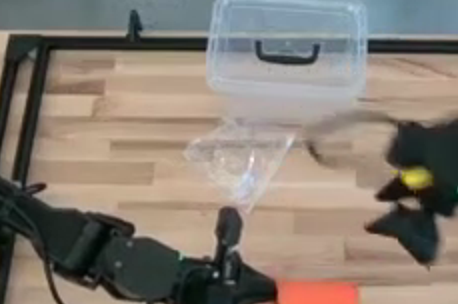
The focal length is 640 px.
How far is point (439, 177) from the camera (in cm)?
67.0
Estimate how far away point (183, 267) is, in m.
0.729
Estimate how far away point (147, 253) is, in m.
0.648
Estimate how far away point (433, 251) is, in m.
0.654
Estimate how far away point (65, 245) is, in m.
0.698
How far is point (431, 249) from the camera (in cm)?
65.3
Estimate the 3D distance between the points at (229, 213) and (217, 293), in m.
0.097
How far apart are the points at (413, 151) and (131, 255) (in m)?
0.307
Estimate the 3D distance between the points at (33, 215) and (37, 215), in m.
0.004
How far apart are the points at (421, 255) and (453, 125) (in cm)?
14.6
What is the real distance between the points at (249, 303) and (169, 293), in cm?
9.8
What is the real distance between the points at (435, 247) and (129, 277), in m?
0.313
